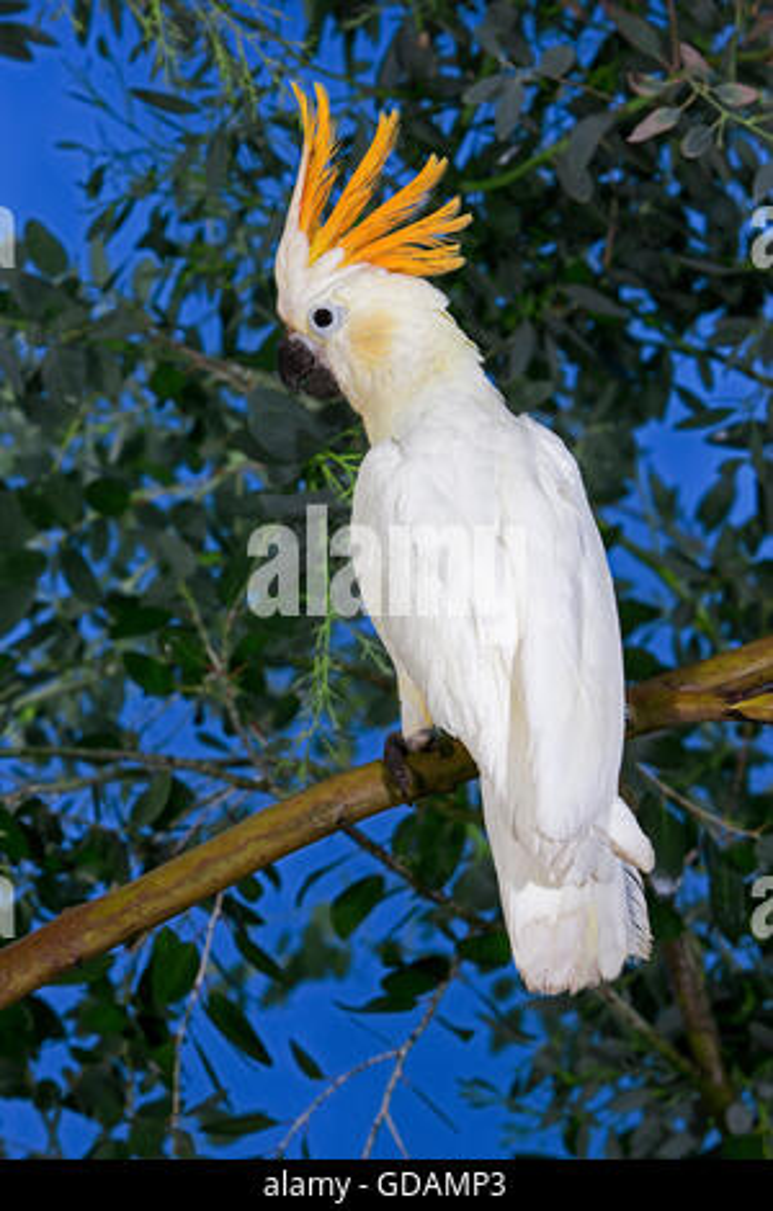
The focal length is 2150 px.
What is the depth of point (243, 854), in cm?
95.6
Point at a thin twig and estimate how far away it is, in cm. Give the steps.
Location: (191, 1008)
Edges: (171, 1129), (217, 892)
Size in the image = sqrt((217 - 171)^2 + (1129 - 892)^2) = 241 px
True size: about 12.0 cm
Distance = focal length * true size / size in the image = 2150 * 12.0 / 241 = 107.1 cm
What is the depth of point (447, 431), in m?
1.008
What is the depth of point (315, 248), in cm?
104.4
